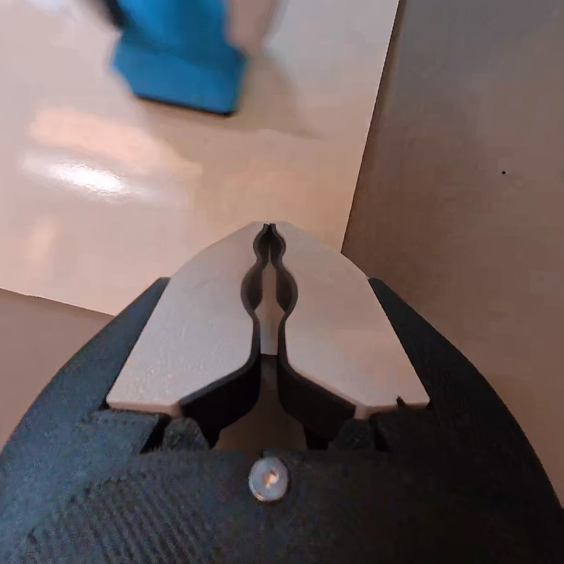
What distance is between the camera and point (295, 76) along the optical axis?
0.15 meters

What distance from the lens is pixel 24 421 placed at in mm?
62

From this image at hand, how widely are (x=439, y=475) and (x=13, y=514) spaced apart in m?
0.07

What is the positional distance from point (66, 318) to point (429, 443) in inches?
5.51

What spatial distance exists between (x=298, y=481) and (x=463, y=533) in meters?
0.02

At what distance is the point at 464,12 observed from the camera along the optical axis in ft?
0.51

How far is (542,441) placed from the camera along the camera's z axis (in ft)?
0.51

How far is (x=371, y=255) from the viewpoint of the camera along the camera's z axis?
151mm

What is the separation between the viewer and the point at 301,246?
0.11 m

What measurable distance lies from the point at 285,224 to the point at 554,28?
17.1 centimetres

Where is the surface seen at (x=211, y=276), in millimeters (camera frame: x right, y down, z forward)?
(-21, -2, 97)

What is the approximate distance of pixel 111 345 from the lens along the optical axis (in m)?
0.08

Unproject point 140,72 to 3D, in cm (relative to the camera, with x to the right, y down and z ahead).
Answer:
(-5.7, -8.5, 12.6)

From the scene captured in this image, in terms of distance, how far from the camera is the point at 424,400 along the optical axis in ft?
0.23

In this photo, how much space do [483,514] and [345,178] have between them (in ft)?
0.41

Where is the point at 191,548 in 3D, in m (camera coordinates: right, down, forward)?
(-0.012, 0.034, 0.047)

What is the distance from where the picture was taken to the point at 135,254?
0.466 feet
